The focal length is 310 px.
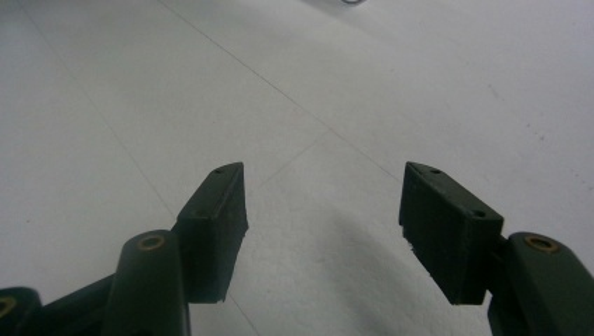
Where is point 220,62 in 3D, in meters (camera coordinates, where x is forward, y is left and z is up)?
(0.211, 0.053, 0.073)

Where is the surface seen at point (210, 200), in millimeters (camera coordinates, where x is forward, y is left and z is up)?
(77, 22, -8)

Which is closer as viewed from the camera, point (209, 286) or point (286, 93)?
point (209, 286)

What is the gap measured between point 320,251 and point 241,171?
0.060 metres

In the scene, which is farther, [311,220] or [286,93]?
[286,93]

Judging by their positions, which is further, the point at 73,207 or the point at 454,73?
the point at 454,73

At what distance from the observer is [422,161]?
156 mm

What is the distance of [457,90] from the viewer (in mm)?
179

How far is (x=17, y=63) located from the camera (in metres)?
0.230

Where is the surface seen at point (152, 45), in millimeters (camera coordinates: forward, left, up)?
(227, 108, 92)

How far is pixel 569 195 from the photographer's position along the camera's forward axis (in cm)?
14.0

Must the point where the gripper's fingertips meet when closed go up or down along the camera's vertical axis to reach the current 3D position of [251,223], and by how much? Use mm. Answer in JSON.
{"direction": "down", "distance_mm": 20}

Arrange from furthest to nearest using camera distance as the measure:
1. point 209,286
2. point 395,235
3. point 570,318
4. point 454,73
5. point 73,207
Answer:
point 454,73
point 73,207
point 395,235
point 209,286
point 570,318

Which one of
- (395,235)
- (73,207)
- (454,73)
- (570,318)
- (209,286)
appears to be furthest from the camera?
(454,73)

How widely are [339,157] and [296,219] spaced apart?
41 mm

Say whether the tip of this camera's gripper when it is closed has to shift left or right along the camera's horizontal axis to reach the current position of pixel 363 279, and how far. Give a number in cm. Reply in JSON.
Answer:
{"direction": "right", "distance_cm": 2.0}

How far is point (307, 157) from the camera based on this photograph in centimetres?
16.4

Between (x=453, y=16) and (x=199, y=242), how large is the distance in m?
0.234

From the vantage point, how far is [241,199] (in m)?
0.095

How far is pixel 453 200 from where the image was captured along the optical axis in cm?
7.2

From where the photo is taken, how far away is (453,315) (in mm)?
119

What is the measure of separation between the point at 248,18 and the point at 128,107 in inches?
4.39

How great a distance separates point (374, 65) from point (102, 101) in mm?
180

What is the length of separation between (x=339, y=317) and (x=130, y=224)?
0.110 m

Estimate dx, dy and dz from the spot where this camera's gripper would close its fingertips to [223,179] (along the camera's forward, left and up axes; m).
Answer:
(-0.024, 0.030, 0.003)

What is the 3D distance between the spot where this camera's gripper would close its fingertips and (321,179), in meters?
0.044

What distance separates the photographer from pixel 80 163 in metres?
0.175
